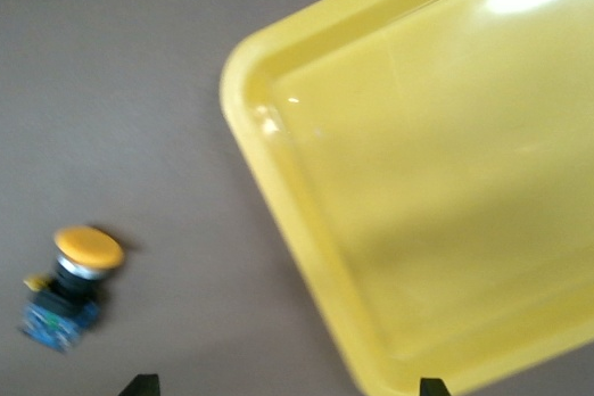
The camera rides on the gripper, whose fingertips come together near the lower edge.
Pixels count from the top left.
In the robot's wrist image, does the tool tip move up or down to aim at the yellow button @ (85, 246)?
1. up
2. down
1
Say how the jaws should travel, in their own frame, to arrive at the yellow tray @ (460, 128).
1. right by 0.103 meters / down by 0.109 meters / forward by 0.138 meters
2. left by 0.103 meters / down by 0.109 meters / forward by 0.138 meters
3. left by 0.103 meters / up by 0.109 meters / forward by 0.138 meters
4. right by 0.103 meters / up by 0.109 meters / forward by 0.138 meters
4
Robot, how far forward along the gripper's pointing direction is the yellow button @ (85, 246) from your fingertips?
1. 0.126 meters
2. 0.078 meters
1
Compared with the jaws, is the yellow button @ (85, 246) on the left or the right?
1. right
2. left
2
